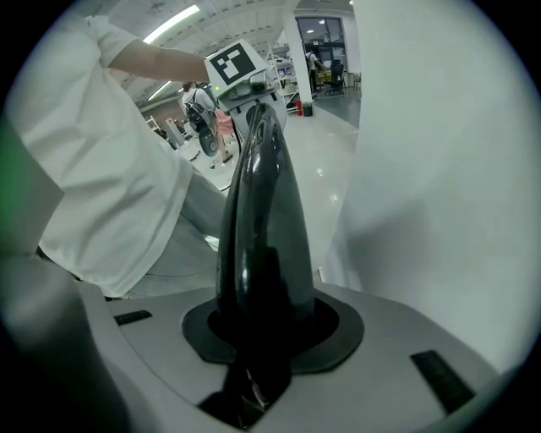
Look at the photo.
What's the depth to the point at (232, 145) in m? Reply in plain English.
Its depth is about 2.58 meters.
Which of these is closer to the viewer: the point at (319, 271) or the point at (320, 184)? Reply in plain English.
Looks like the point at (319, 271).
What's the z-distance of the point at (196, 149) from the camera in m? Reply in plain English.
Its depth is about 3.06 meters.
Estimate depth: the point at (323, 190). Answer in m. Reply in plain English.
It's 1.21 meters away.
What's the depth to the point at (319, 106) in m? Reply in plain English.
Depth: 2.22 meters.
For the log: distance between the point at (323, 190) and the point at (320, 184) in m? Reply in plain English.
Around 0.09 meters.
